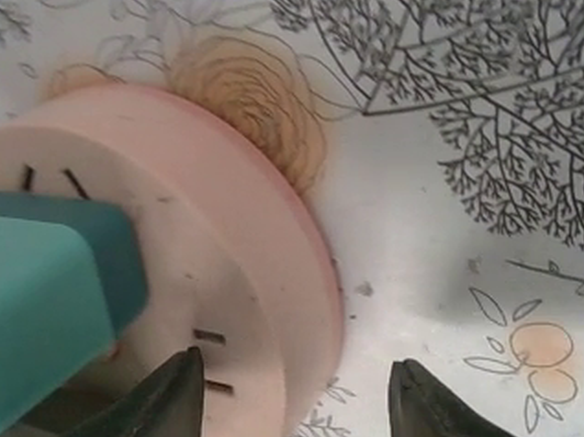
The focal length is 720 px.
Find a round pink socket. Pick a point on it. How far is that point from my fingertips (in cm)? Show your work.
Where the fingertips would meet: pixel (294, 371), depth ≈ 14.9 cm
Round pink socket: pixel (247, 234), depth ≈ 14.0 cm
Ahead = object depth − fingertip depth = 14.0 − 14.9 = -0.9 cm
Right of the fingertips ≈ -0.9 cm
Down from the fingertips ≈ -2.8 cm
Distance = √(ahead² + right² + down²) = √((-0.9)² + (-0.9)² + (-2.8)²) = 3.1 cm
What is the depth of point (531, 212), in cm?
13.7
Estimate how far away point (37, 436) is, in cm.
15.8
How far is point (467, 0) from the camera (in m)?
0.124
